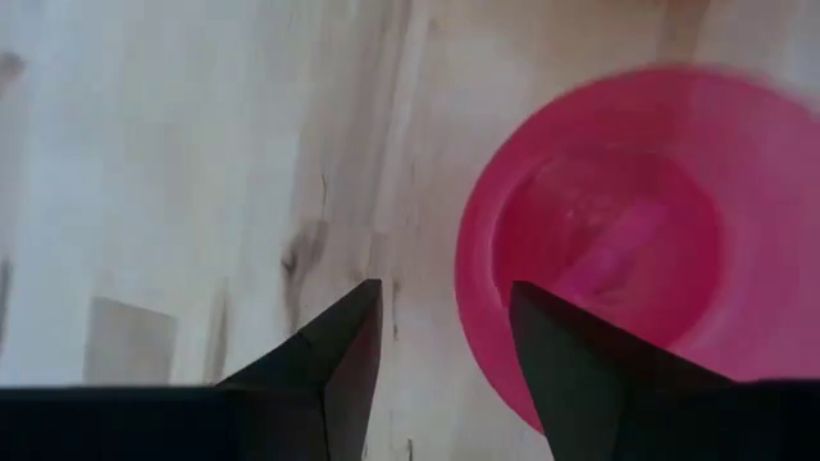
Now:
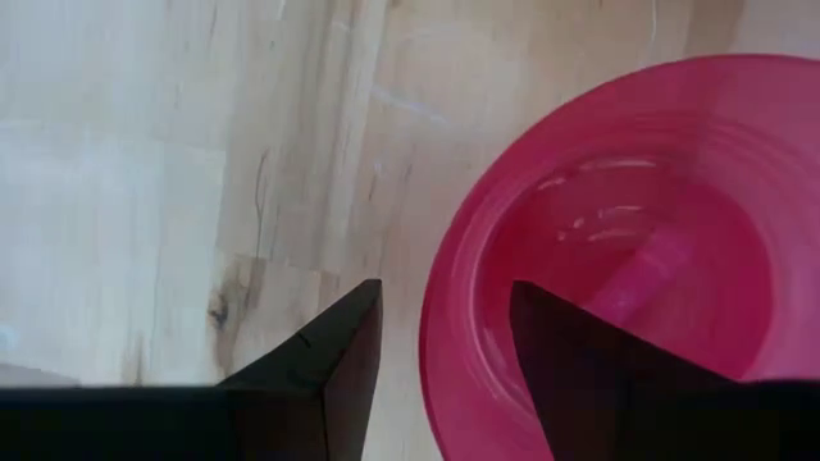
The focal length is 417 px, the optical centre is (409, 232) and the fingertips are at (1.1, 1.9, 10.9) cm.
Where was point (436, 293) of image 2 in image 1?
[462, 257]
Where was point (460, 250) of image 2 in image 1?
[478, 223]
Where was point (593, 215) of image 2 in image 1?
[582, 194]
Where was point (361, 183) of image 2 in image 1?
[405, 161]
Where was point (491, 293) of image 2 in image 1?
[504, 257]
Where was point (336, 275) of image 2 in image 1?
[384, 234]
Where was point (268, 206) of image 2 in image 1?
[332, 180]
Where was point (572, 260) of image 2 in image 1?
[565, 229]
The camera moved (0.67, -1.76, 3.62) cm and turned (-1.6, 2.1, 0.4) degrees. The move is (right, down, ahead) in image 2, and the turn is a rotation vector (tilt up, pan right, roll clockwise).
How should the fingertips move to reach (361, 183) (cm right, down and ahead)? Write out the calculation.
Same point in image 1: (405, 161)
Lens distortion: small
Corrected for the turn = (405, 161) rotated by (1.6, -2.1, -0.4) degrees = (389, 149)
Parallax in y = 149 - 183 = -34 px
Pixels from centre = 149 - 232 = -83 px
Depth = (focal length · move down - pixels from centre · move ahead) / parallax = (417 · (-1.76) - (-83) · 3.62) / (-34) = (-733.92 - (-300.46)) / (-34) = -433.46 / (-34) = 12.7 cm
Right of the camera = (x - centre x) · depth / focal length = (361 - 409) · 12.7 / 417 = -1.5 cm
Down from the camera = (y - centre y) · depth / focal length = (183 - 232) · 12.7 / 417 = -1.5 cm
From the fingertips = (right, down, depth) - fingertips = (-1.5, -1.5, 12.7) - (1.1, 1.9, 10.9) = (-2.6, -3.4, 1.8) cm
Between the fingers? no
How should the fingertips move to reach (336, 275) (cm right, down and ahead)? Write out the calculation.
Same point in image 1: (384, 234)
Lens distortion: small
Corrected for the turn = (384, 234) rotated by (1.6, -2.1, -0.4) degrees = (369, 223)
Parallax in y = 223 - 275 = -52 px
Pixels from centre = 223 - 232 = -9 px
Depth = (focal length · move down - pixels from centre · move ahead) / parallax = (417 · (-1.76) - (-9) · 3.62) / (-52) = (-733.92 - (-32.58)) / (-52) = -701.34 / (-52) = 13.5 cm
Right of the camera = (x - centre x) · depth / focal length = (336 - 409) · 13.5 / 417 = -2.4 cm
Down from the camera = (y - centre y) · depth / focal length = (275 - 232) · 13.5 / 417 = 1.4 cm
From the fingertips = (right, down, depth) - fingertips = (-2.4, 1.4, 13.5) - (1.1, 1.9, 10.9) = (-3.5, -0.5, 2.6) cm
Between the fingers? no
